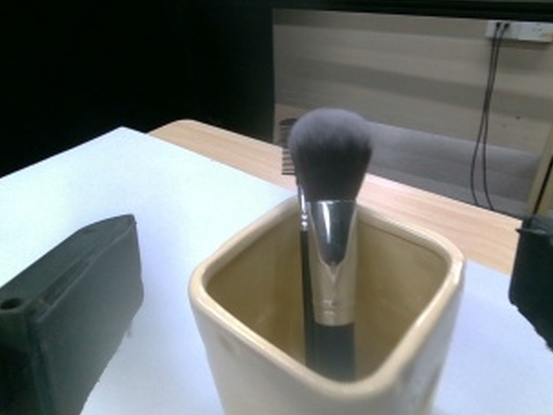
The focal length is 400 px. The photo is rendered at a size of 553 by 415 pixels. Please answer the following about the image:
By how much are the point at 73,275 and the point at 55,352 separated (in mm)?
12

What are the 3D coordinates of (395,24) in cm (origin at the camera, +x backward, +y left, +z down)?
(-126.6, -39.0, -59.8)

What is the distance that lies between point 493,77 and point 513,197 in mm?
440

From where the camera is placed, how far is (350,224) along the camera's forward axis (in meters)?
0.163

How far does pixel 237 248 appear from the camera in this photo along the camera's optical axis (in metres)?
0.160

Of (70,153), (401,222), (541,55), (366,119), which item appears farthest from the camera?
(366,119)

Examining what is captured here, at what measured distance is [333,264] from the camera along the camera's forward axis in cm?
15.9

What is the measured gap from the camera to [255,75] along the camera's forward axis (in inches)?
49.56

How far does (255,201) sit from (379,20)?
3.807 feet

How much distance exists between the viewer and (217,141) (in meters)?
0.543

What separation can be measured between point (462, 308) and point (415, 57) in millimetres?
1222

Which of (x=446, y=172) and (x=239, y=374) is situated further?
(x=446, y=172)

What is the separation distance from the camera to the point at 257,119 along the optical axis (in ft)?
4.410

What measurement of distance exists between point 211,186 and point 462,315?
0.849 ft

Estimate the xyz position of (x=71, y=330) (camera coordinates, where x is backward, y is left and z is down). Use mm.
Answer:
(-67, 34, 20)

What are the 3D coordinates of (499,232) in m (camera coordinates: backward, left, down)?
(-0.339, -0.196, 0.022)

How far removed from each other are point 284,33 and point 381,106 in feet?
1.565

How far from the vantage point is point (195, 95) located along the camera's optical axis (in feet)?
3.903

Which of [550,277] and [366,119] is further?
[366,119]

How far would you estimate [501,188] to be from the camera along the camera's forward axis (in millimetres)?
1363

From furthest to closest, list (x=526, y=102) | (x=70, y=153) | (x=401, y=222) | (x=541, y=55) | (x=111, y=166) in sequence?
(x=526, y=102)
(x=541, y=55)
(x=70, y=153)
(x=111, y=166)
(x=401, y=222)

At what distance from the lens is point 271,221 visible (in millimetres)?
172

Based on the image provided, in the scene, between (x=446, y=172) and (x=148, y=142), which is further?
(x=446, y=172)
